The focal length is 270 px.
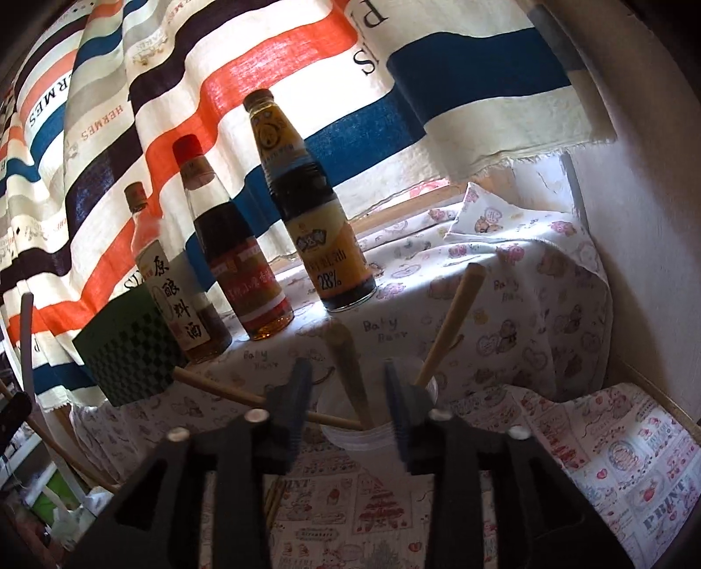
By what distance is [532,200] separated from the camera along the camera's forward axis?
11.14 inches

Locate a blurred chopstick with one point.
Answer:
[345, 367]

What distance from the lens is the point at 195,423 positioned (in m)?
0.304

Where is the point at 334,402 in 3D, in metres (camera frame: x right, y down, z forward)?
(-0.011, 0.086, 0.205)

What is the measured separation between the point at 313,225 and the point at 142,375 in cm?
28.4

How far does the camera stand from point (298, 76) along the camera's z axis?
217 mm

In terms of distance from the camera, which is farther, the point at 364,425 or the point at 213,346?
the point at 213,346

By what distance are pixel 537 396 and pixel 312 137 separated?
35.6 cm

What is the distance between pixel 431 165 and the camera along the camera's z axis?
0.248m

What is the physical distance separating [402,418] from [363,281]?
0.626 feet

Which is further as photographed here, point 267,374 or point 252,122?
point 267,374

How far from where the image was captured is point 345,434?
16.7cm

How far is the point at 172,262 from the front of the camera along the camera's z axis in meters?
0.269

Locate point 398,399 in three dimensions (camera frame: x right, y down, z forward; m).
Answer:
(0.017, 0.035, 0.085)

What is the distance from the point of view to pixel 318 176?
230mm

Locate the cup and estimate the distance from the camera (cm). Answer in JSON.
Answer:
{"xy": [376, 430], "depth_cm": 15.8}

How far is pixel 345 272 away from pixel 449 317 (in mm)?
145

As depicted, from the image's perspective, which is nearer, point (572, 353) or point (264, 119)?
point (264, 119)

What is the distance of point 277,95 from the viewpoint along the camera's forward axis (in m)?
0.223
